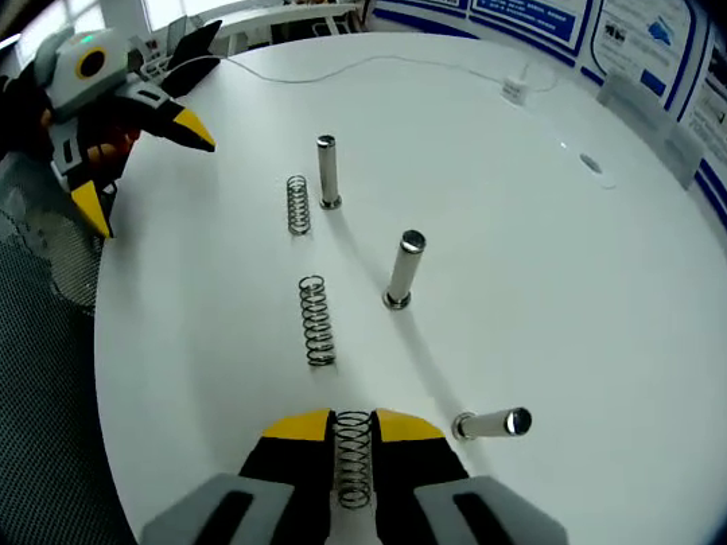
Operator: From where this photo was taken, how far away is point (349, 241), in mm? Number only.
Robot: 198
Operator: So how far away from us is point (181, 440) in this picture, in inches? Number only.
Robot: 4.8
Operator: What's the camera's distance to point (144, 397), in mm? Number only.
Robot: 131
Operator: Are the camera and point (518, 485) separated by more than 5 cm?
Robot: Yes.
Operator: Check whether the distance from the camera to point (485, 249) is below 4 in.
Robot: No.
